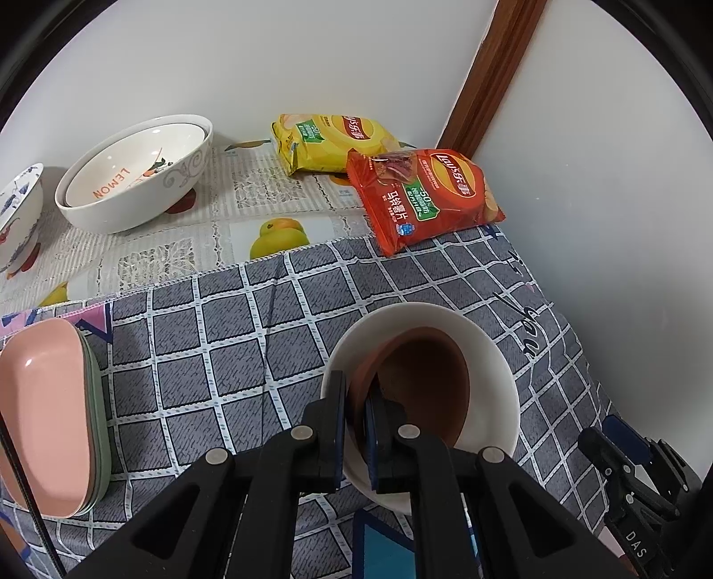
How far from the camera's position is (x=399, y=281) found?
24.3 cm

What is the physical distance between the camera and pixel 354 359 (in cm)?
14.1

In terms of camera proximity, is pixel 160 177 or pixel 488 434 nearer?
pixel 488 434

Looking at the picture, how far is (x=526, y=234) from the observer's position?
409 mm

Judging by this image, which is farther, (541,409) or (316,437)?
(541,409)

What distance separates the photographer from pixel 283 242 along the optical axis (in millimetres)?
230

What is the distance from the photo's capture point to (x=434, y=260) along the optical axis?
0.900 ft

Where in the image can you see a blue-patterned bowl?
[18, 214]

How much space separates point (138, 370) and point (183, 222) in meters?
0.151

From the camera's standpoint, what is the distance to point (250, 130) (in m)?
0.319

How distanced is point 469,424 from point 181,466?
0.188 meters

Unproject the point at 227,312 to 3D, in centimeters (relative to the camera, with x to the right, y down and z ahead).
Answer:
(-9.2, 0.2, 18.9)

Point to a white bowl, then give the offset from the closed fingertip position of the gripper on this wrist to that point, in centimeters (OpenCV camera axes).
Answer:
[495,361], offset (9.3, -0.1, 2.7)

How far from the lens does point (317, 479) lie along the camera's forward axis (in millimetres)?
61

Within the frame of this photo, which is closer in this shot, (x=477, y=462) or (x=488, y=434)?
(x=477, y=462)

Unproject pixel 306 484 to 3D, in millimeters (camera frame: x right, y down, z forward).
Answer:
(-12, 46, 62)

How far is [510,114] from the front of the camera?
1.111 ft

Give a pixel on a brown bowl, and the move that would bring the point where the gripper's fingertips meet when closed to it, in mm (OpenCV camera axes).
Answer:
(428,388), offset (37, 3, -5)

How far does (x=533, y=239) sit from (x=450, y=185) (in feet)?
0.841

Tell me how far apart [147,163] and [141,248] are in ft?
0.507
